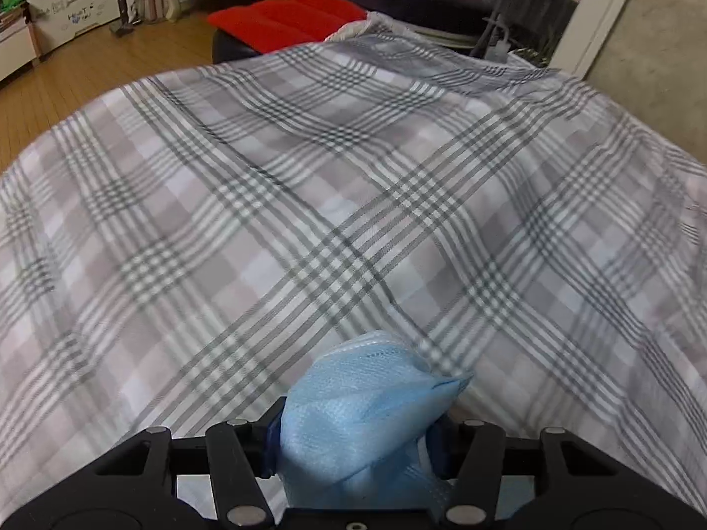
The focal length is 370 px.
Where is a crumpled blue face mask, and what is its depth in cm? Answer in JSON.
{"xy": [369, 418], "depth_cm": 11.1}
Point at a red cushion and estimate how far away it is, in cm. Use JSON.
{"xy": [284, 19], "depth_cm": 63.5}
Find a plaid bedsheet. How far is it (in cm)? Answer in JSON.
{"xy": [304, 218], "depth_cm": 24.3}
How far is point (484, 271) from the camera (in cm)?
27.8
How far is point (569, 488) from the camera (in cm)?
6.4
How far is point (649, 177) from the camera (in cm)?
34.4
